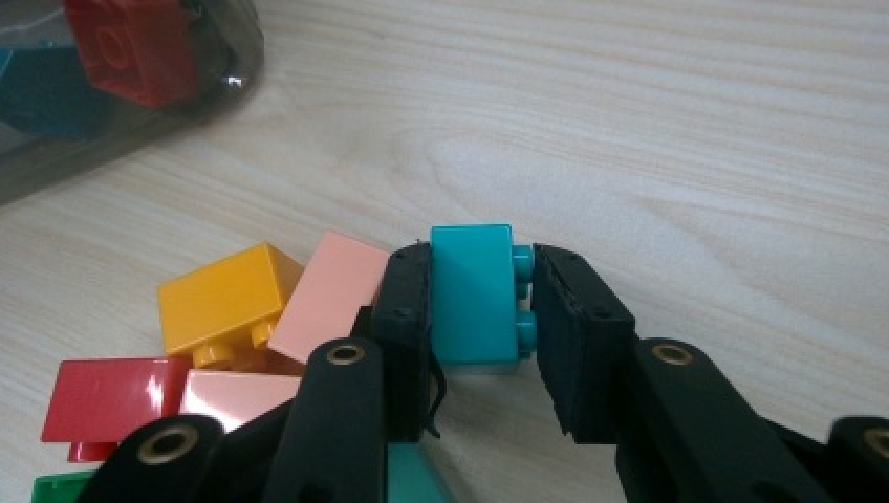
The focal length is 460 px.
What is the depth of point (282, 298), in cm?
11.1
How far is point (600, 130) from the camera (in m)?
0.148
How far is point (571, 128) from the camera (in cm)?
14.9
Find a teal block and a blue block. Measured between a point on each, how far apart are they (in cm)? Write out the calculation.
Teal block: at (416, 480), depth ≈ 10.6 cm
Blue block: at (483, 330), depth ≈ 9.1 cm
Gap across the image ≈ 4.1 cm
Depth gap = 10.6 - 9.1 = 1.5 cm
Distance = √(gap across the image² + depth gap²) = √(4.1² + 1.5²) = 4.4 cm
